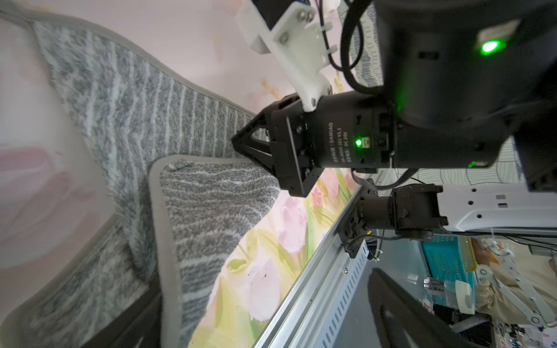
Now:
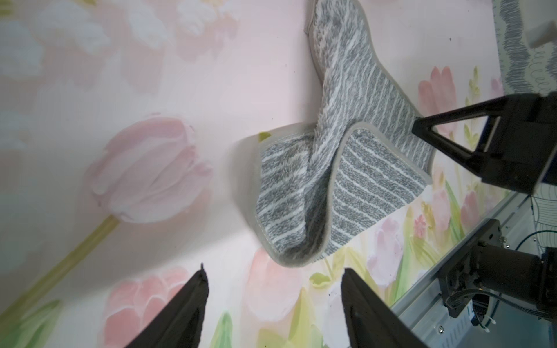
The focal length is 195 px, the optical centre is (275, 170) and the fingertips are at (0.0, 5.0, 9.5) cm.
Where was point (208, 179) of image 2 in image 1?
[92, 201]
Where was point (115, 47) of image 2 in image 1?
out of view
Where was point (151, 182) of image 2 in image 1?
[10, 221]
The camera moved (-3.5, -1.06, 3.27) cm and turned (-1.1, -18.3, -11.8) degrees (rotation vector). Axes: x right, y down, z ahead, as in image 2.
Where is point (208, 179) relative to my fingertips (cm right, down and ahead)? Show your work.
Match in image 1: (92, 201)
Lens distortion: small
With the camera's turn undone = (92, 201) rotated by (1.1, 18.3, 11.8) degrees = (183, 167)
Parallax in x = 183 − 208 = -25 px
Pixels from centre = 183 − 275 = -92 px
Depth = (focal length × move right − pixels from centre × move ahead) / parallax = (195 × (-3.5) − (-92) × 3.27) / (-25) = (-682.5 − (-300.84)) / (-25) = -381.66 / (-25) = 15.3 cm
Right of the camera = (x − centre x) × depth / focal length = (208 − 275) × 15.3 / 195 = -5.3 cm
Down from the camera = (y − centre y) × depth / focal length = (179 − 170) × 15.3 / 195 = 0.7 cm
From the fingertips = (right, down, depth) − fingertips = (-5.3, 0.7, 15.3) − (0.0, 5.0, 9.5) = (-5.3, -4.3, 5.8) cm
Between the fingers? no
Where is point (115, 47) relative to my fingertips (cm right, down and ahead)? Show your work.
Match in image 1: out of view, so can't triangulate
Estimated depth ≈ 12.9 cm
Right of the camera ≈ -10.6 cm
Down from the camera ≈ -7.6 cm
From the fingertips = (right, down, depth) − fingertips = (-10.6, -7.6, 12.9) − (0.0, 5.0, 9.5) = (-10.6, -12.6, 3.4) cm
Between the fingers? no
